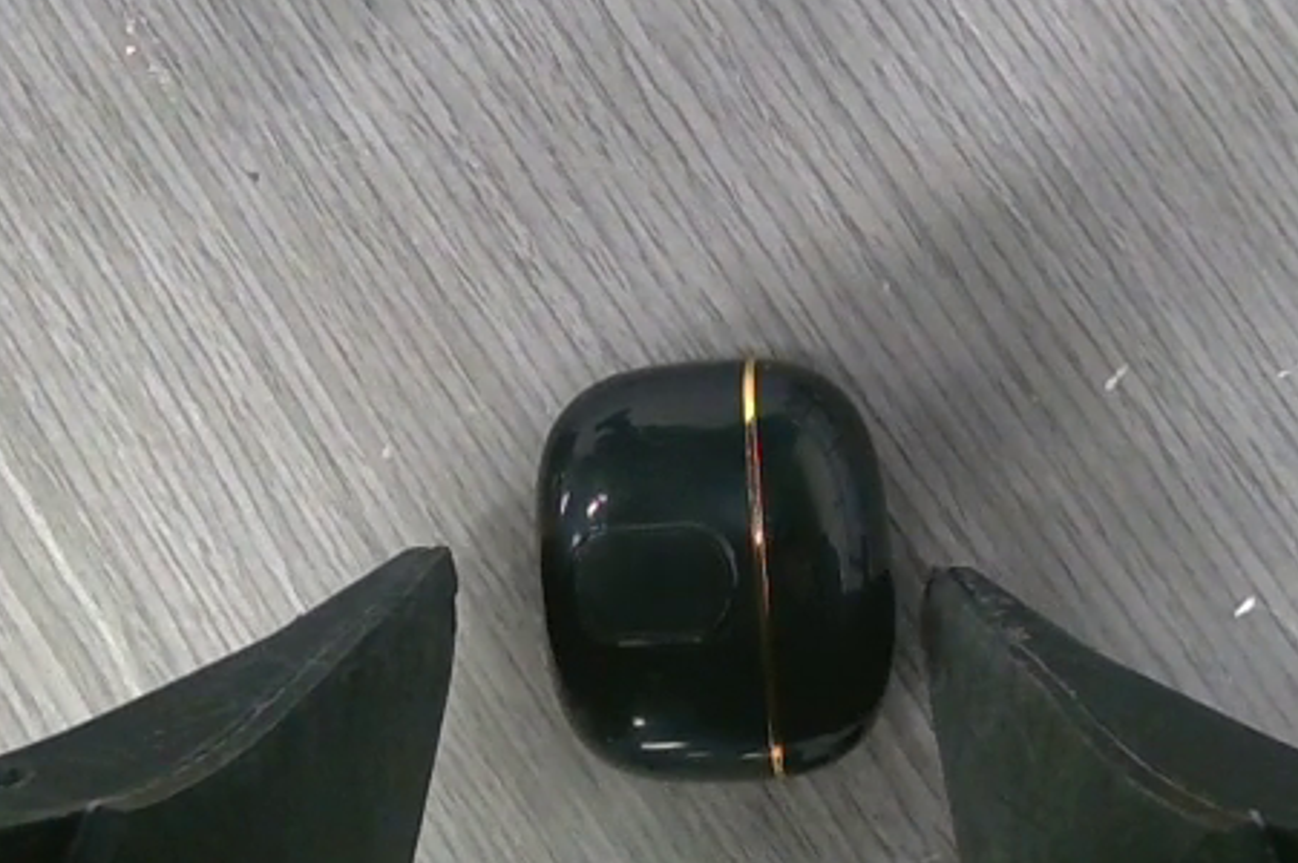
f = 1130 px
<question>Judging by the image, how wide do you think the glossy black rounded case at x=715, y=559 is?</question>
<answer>That'd be about 42 mm.</answer>
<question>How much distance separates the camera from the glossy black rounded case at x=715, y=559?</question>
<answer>Estimated at 133 mm.</answer>
